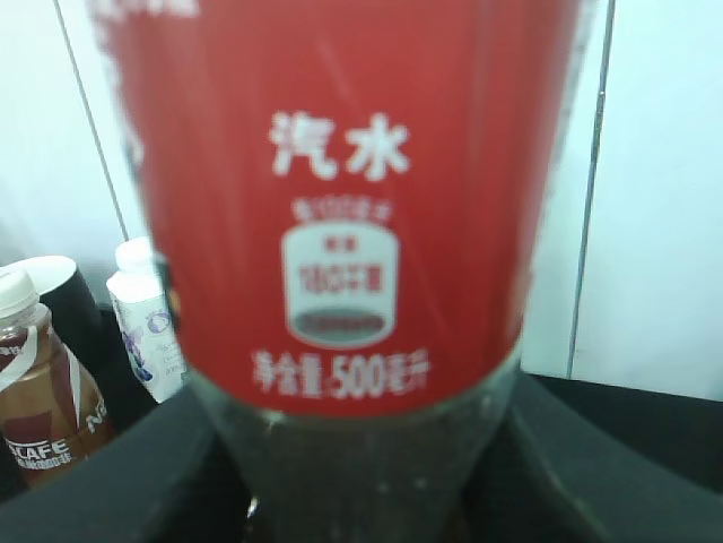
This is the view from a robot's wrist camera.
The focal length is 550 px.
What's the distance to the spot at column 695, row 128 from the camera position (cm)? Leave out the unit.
36
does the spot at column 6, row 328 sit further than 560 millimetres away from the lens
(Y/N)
N
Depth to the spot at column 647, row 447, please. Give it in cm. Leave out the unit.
38
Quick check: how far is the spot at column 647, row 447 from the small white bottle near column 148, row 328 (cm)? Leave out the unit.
37
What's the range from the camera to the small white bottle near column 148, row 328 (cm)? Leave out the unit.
42
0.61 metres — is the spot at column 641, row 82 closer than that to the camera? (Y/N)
Y
